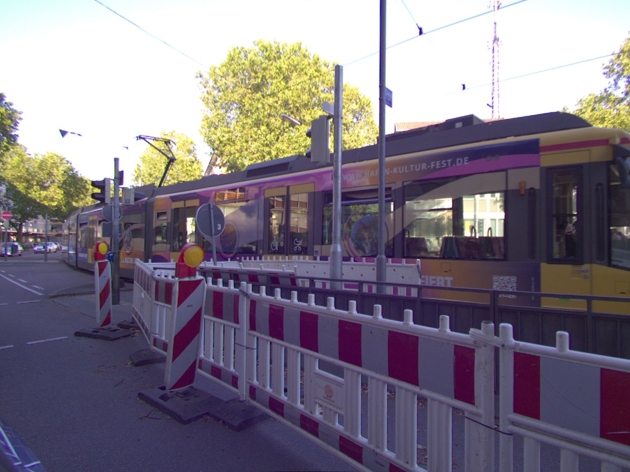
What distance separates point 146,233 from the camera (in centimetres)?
1276

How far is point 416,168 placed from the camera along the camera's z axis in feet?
20.9

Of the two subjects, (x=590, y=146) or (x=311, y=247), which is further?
(x=311, y=247)

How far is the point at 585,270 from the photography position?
16.6 ft

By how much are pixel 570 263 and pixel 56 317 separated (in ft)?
29.3

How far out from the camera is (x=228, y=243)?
9683 millimetres

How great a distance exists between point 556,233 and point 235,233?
6683 millimetres

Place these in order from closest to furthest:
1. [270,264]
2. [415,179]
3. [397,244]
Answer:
1. [415,179]
2. [270,264]
3. [397,244]

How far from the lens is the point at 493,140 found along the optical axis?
225 inches

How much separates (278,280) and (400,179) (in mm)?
2771

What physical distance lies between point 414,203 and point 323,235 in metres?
2.00

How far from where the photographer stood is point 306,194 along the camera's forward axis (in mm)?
8001

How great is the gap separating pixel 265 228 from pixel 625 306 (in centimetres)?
630

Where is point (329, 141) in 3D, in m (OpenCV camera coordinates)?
(0.18, -1.16, 4.96)

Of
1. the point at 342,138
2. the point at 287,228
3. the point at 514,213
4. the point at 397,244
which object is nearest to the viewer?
the point at 342,138

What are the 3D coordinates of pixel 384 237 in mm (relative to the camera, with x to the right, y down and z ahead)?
(786, 16, 4491)

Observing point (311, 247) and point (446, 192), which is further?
point (311, 247)

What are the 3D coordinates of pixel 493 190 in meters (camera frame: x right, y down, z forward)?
(2.59, -0.64, 5.71)

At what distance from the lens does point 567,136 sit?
17.1 feet

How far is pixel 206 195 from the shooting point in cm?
1053

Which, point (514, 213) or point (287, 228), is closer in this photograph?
point (514, 213)

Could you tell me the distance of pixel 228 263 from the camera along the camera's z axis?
26.8 feet

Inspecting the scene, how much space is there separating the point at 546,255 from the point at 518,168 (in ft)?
3.96
